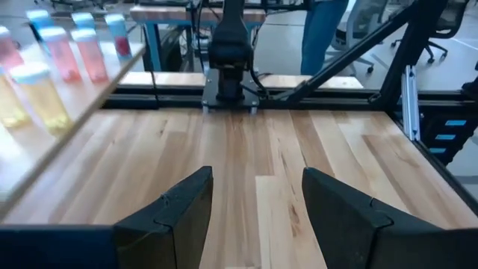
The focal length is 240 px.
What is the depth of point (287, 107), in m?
0.54
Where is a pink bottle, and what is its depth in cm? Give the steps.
Pixel: (84, 36)
Endpoints: (82, 58), (101, 51)
Apparent span = √((101 - 82)² + (58 - 51)²) = 20 px
Actual span ≈ 2.4 cm
Depth = focal length × actual span / apparent span = 240 × 2.4 / 20 = 28.8 cm
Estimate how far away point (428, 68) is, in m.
2.62
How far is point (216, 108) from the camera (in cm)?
52.7
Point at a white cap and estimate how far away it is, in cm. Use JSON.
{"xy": [27, 73], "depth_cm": 20.0}
